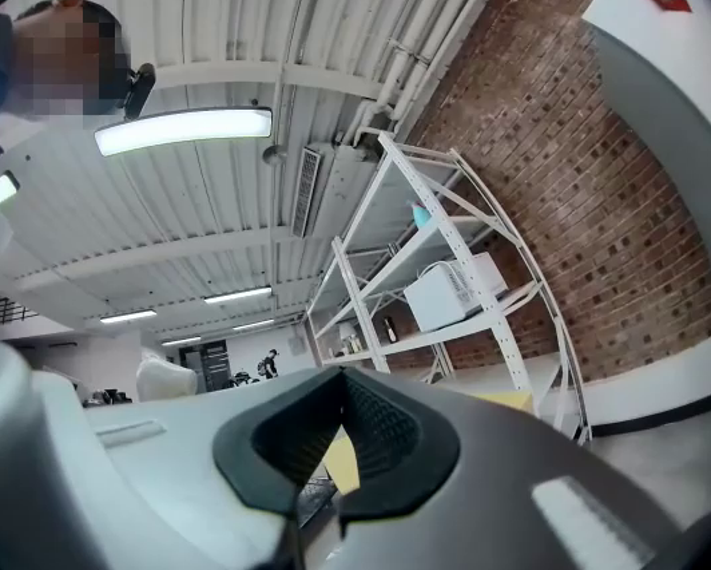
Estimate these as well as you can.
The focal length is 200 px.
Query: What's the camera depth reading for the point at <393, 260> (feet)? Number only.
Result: 3.4
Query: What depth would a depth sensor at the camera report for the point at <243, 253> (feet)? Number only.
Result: 9.2
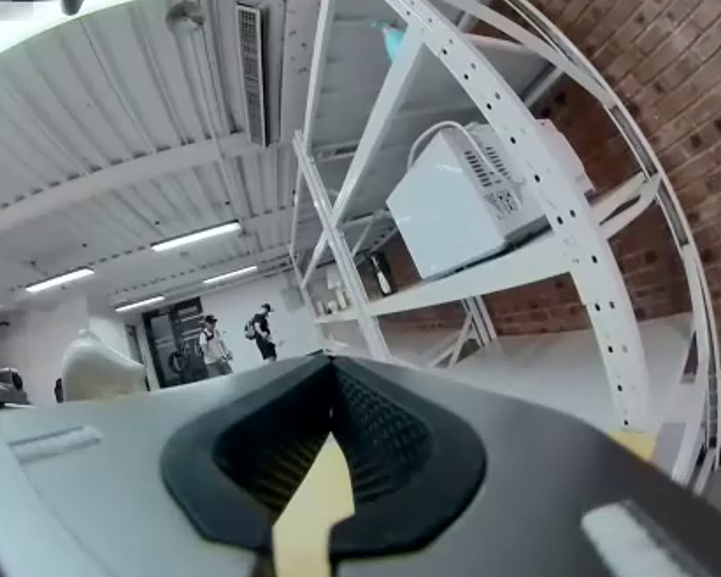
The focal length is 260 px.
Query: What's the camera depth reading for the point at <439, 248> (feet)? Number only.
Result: 1.9
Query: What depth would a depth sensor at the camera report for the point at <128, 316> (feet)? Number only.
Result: 16.1
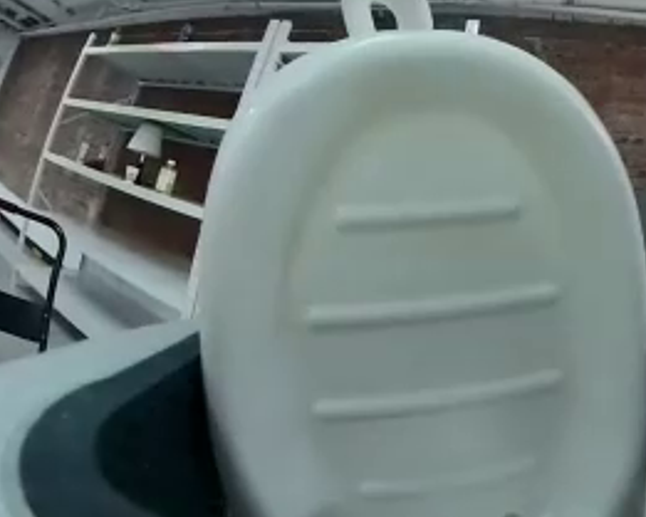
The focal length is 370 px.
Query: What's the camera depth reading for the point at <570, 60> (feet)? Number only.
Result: 5.0
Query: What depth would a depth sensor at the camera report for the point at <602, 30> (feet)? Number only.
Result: 4.6
